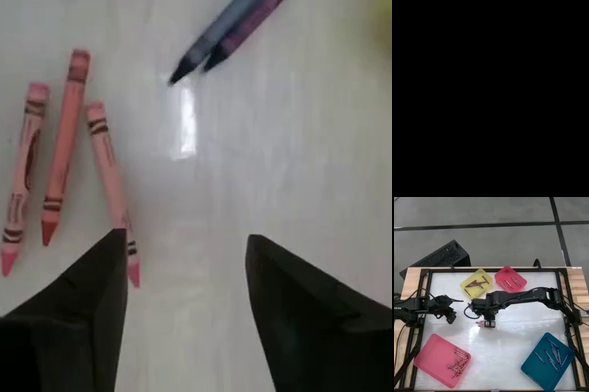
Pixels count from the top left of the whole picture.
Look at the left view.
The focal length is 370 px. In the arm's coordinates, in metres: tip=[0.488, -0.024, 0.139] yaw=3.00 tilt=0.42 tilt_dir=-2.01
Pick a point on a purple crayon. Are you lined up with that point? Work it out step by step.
Purple crayon: at (251, 24)
Spot straight below the gripper: (145, 225)
Error right in the image ≈ 0.061 m
Error up in the image ≈ 0.122 m
Image right, in the arm's axes = (cos(yaw), sin(yaw)) = (cos(3.00), sin(3.00)) = (-0.990, 0.141)
Image up, in the arm's axes = (-sin(yaw), cos(yaw)) = (-0.141, -0.990)
Move = error right · image right + error up · image up = 0.061 · (-0.990, 0.141) + 0.122 · (-0.141, -0.990) = (-0.078, -0.112) m
Goal = tip + move = (0.488, -0.024) + (-0.078, -0.112) = (0.410, -0.136) m
Distance to move = √((-0.078)² + (-0.112)²) = 0.136 m
Lined up (within 0.02 m)? 0.136 ≥ 0.02, so no
